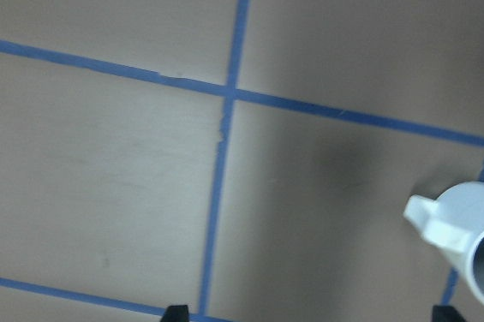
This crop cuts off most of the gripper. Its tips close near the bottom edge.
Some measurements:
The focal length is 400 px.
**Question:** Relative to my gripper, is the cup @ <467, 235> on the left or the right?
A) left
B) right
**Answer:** B

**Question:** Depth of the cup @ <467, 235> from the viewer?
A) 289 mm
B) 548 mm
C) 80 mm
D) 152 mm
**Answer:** A

